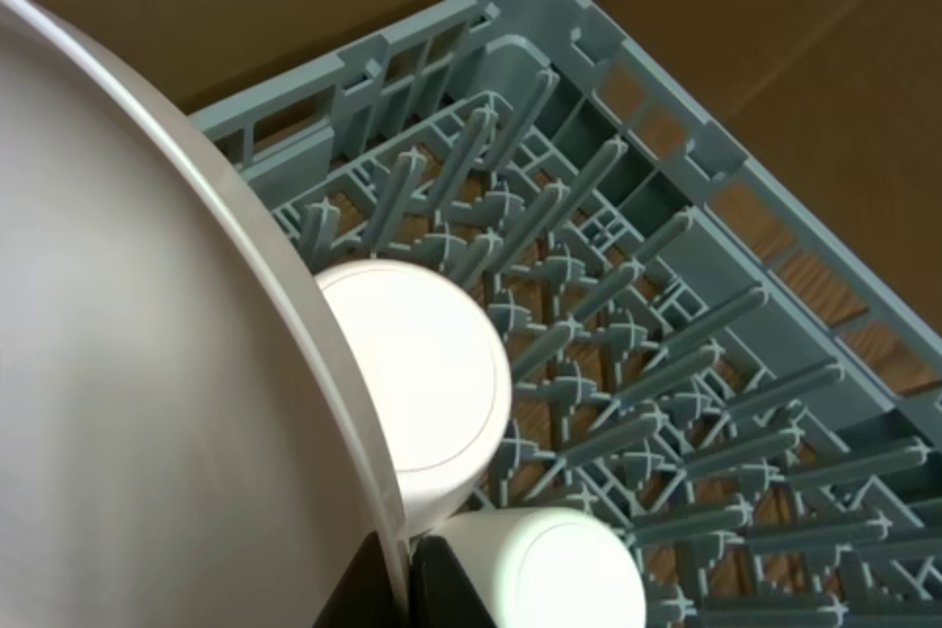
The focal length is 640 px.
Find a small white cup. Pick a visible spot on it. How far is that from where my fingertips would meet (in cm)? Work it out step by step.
Where the fingertips would meet: pixel (402, 569), depth ≈ 9.5 cm
Small white cup: pixel (420, 332), depth ≈ 25.0 cm
Ahead = object depth - fingertip depth = 25.0 - 9.5 = 15.5 cm
Right of the fingertips ≈ 0.7 cm
Down from the fingertips ≈ -3.7 cm
Straight-line distance = sqrt(ahead^2 + right^2 + down^2) = sqrt(15.5^2 + 0.7^2 + (-3.7)^2) = 16.0 cm
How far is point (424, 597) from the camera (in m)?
0.072
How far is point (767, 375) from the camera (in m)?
0.394
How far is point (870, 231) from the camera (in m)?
0.446
